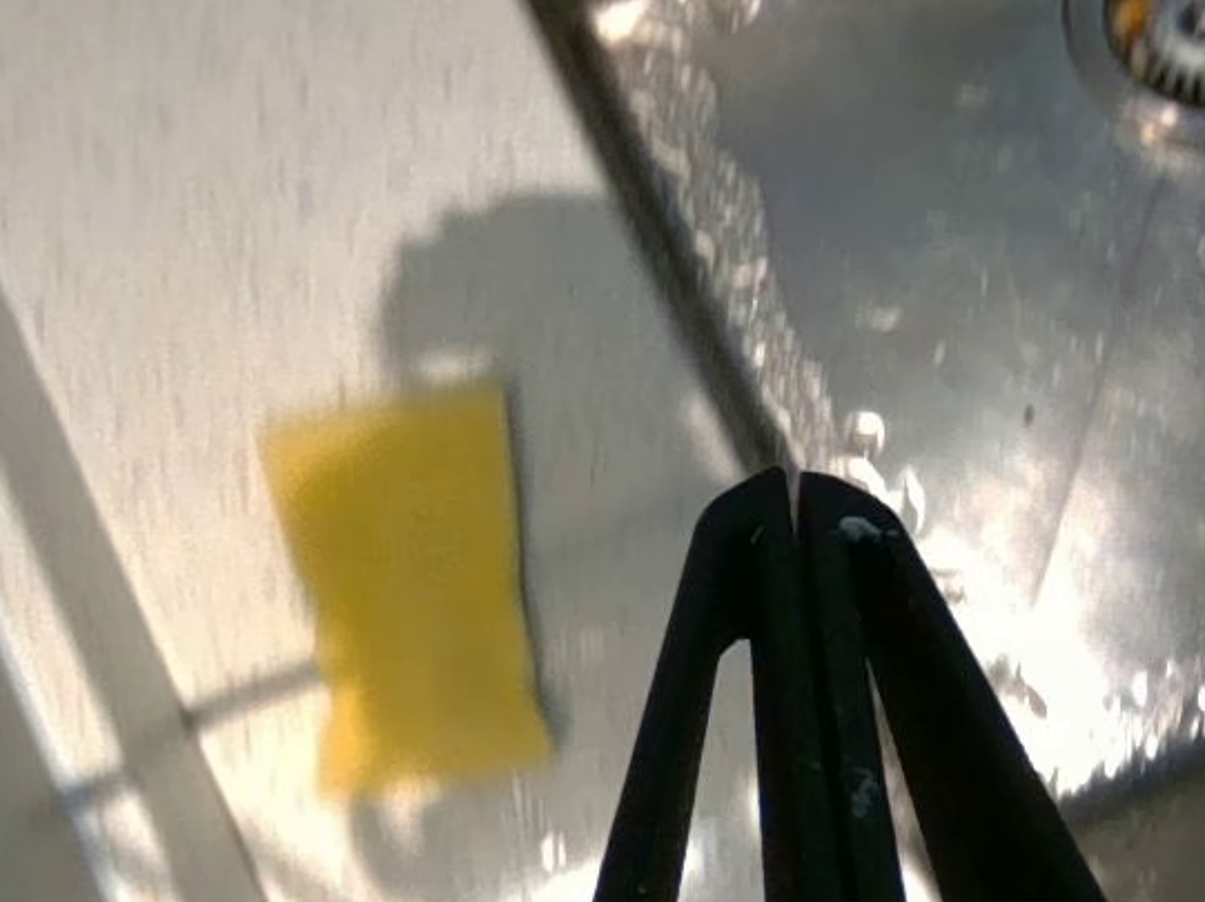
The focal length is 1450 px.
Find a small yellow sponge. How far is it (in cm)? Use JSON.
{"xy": [395, 491], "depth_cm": 35.6}
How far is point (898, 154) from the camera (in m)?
0.58
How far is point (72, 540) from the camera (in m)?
0.34
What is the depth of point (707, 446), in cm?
35.5
